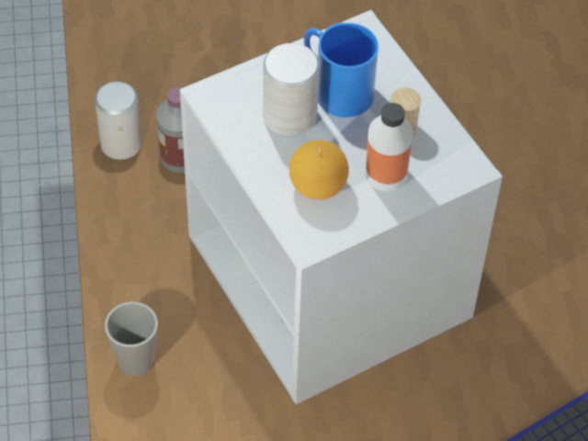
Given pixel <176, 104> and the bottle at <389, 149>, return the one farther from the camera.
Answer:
Probably pixel <176, 104>.
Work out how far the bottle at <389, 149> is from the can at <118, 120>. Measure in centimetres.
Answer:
About 60cm.
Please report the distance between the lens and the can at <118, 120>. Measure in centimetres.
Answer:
Approximately 248cm.
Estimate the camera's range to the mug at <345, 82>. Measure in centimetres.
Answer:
211cm from the camera.
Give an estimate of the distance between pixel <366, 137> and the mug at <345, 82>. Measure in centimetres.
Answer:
Straight line: 9cm.
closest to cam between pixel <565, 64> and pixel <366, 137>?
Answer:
Pixel <366, 137> is nearer.
